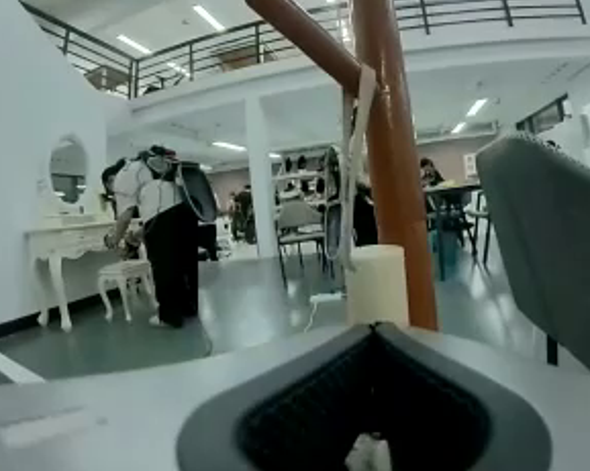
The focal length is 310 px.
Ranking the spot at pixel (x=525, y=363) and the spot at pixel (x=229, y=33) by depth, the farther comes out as the spot at pixel (x=229, y=33).
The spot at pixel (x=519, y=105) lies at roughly 13.1 ft from the camera.
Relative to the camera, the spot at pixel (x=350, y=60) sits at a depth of 0.5 ft.
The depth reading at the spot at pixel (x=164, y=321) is 7.8 ft.
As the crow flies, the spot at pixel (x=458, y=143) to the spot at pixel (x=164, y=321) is 15.8 ft.
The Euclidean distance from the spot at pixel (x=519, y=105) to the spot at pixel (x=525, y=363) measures 19.2 ft.
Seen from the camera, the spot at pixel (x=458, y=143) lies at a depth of 14.9 ft.
